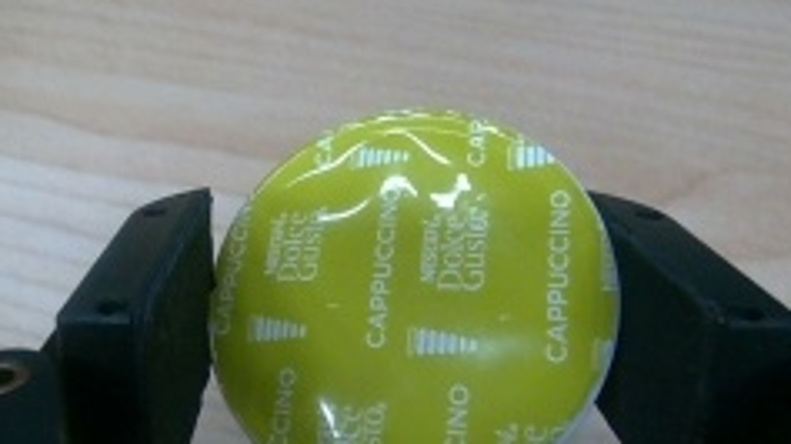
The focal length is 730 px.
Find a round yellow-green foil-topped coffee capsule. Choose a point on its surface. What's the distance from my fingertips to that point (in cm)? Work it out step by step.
Where the fingertips would meet: pixel (376, 258), depth ≈ 11.2 cm
Round yellow-green foil-topped coffee capsule: pixel (415, 295), depth ≈ 8.1 cm
Ahead = object depth - fingertip depth = 8.1 - 11.2 = -3.1 cm
Right of the fingertips ≈ 0.2 cm
Down from the fingertips ≈ 0.2 cm
Distance = sqrt(ahead^2 + right^2 + down^2) = sqrt((-3.1)^2 + 0.2^2 + 0.2^2) = 3.1 cm
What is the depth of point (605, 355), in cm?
8.1
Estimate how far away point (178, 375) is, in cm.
7.9
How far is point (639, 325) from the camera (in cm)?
8.0
